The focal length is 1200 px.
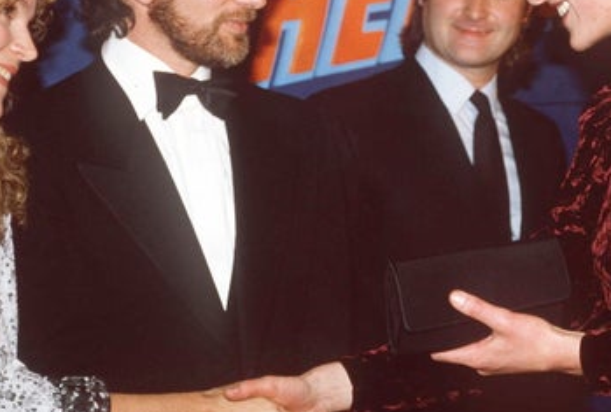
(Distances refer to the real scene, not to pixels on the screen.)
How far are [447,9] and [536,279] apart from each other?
4.32 ft

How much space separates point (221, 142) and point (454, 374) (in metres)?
0.76

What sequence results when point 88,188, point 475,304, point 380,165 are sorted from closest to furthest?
point 475,304 → point 88,188 → point 380,165

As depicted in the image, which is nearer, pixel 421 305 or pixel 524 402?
pixel 421 305

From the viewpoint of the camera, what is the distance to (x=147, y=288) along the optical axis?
2.57 m

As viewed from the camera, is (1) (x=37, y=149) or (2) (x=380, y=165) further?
(2) (x=380, y=165)

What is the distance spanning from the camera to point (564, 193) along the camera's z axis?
2.42 meters

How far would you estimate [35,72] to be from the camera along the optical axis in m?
3.31

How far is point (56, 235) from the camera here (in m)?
2.56

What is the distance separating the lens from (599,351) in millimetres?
2010

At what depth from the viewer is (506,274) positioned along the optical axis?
230 cm

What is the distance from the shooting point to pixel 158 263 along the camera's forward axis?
258cm

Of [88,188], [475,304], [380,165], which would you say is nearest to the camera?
[475,304]

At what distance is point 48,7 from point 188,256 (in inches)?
29.2

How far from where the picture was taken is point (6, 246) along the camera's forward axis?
2.50 meters

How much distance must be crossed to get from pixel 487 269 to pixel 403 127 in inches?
38.7

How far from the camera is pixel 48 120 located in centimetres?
268

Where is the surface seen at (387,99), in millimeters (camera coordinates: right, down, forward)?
(226, -294, 3303)

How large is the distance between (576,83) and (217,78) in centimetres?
157

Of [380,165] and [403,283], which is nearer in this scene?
[403,283]

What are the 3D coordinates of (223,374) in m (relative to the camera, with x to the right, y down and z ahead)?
(-0.18, 0.36, 2.67)

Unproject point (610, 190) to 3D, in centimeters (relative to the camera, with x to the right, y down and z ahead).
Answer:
(55, -3, 212)

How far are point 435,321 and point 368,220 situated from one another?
0.90m
